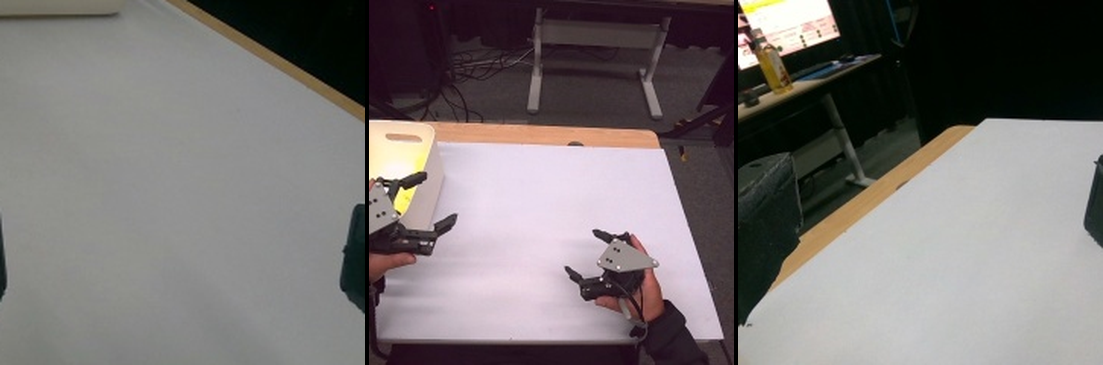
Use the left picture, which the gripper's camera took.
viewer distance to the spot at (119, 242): 20.1 cm
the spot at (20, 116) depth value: 25.3 cm
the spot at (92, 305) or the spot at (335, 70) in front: The spot at (92, 305)
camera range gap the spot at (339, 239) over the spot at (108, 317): 9.3 cm
